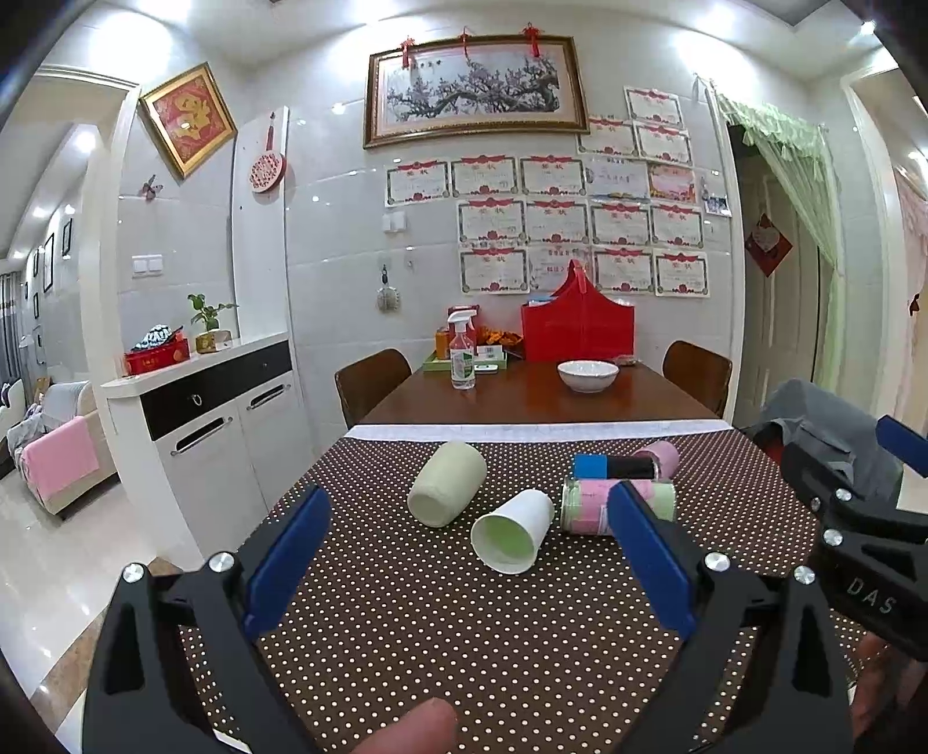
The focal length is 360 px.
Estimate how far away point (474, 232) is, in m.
1.35
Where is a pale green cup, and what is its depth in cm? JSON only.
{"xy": [446, 483], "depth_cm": 40.6}
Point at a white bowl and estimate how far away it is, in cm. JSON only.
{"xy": [586, 376], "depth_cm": 85.9}
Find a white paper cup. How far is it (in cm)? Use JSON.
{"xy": [513, 537], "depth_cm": 35.1}
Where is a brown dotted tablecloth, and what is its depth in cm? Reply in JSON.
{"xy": [464, 625], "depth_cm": 27.5}
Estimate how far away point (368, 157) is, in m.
1.31
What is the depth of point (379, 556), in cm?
37.3
